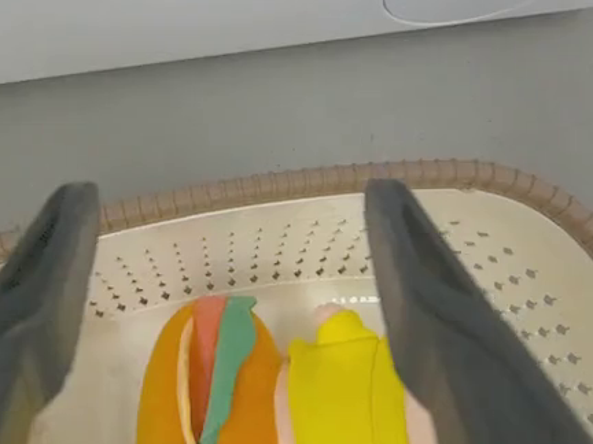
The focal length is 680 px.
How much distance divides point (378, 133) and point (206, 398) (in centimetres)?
21.2

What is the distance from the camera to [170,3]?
33.6 cm

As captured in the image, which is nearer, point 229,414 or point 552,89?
point 229,414

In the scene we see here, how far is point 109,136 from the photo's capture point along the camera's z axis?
16.55 inches

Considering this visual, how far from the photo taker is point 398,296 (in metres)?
0.088

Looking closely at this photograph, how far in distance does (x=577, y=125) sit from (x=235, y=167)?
0.752 feet

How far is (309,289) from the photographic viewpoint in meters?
0.396

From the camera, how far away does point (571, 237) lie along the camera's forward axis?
27.5 cm

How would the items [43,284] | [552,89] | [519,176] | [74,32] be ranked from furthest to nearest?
[552,89]
[74,32]
[519,176]
[43,284]

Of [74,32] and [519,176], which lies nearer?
[519,176]

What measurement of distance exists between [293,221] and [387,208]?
0.194m

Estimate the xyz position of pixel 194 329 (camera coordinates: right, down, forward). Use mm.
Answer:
(-51, 52, 329)

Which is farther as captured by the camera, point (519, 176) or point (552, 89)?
point (552, 89)

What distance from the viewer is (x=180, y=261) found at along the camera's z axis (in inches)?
12.68

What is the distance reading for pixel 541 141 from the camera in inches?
17.74

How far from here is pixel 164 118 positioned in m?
0.427

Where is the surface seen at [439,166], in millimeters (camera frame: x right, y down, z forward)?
(56, -22, 268)

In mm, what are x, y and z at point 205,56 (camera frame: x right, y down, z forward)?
(-61, -109, 435)

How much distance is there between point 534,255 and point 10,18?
27.4 cm

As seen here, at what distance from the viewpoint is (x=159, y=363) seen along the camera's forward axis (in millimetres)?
326

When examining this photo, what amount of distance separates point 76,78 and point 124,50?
63 mm

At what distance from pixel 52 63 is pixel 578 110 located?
1.121 feet

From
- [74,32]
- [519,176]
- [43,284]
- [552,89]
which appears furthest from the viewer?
[552,89]
